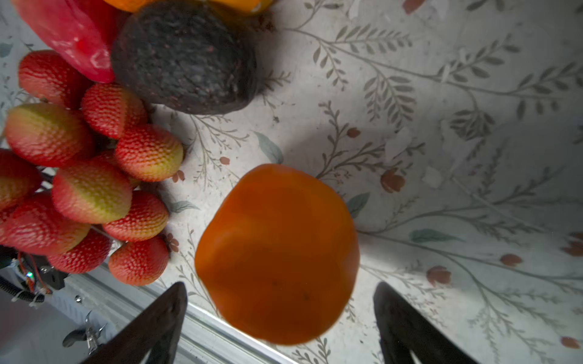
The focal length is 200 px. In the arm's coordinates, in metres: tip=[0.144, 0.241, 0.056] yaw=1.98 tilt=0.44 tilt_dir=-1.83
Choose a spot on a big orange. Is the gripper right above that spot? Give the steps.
Big orange: pixel (278, 257)
Going straight down, the gripper lands at: (279, 294)
Error right in the image ≈ 0.004 m
Error up in the image ≈ 0.027 m
Image right, in the arm's axes = (cos(yaw), sin(yaw)) = (cos(1.98), sin(1.98)) = (-0.398, 0.917)
Image up, in the arm's axes = (-sin(yaw), cos(yaw)) = (-0.917, -0.398)
Move = error right × image right + error up × image up = 0.004 × (-0.398, 0.917) + 0.027 × (-0.917, -0.398) = (-0.026, -0.007) m
Goal = tip + move = (0.144, 0.241) + (-0.026, -0.007) = (0.118, 0.234) m
Length of the move = √((-0.026)² + (-0.007)²) = 0.027 m
Lined up (within 0.02 m)? 0.027 ≥ 0.02, so no
